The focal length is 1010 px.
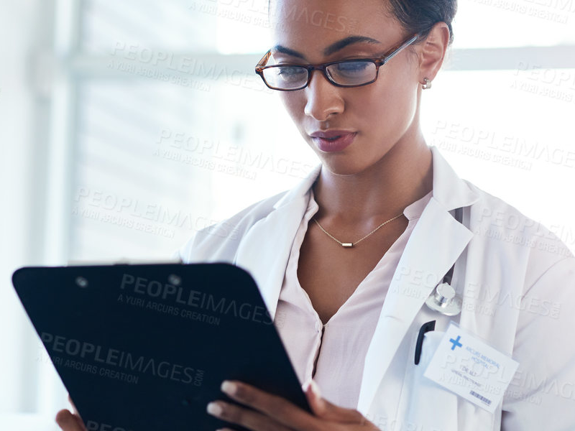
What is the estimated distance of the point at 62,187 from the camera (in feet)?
13.3

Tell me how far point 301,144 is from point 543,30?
97 cm

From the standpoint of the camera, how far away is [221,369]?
1.07 m

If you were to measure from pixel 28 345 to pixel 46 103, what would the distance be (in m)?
0.97

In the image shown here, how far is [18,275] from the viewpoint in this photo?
111 centimetres

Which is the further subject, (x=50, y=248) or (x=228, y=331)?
(x=50, y=248)

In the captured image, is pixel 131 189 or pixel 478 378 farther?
pixel 131 189

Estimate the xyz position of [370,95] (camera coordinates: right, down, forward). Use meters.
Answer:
(0.12, -0.18, 1.51)

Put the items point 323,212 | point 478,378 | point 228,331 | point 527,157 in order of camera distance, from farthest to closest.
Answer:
1. point 527,157
2. point 323,212
3. point 478,378
4. point 228,331

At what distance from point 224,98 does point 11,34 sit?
87cm

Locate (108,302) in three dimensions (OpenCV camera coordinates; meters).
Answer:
(-0.20, 0.10, 1.10)

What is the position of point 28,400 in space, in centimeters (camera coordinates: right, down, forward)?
(-101, 73, 385)

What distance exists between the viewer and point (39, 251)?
3966 millimetres

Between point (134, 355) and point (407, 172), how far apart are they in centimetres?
68

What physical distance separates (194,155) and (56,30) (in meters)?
0.77

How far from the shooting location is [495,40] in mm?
3842

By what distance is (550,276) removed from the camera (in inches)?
57.1

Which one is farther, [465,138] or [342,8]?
[465,138]

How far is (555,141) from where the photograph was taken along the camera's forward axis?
12.3 ft

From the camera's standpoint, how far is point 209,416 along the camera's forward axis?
112 centimetres

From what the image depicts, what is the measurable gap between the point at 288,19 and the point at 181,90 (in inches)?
100

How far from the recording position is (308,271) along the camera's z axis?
1.62m

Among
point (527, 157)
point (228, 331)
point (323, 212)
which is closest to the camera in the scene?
point (228, 331)
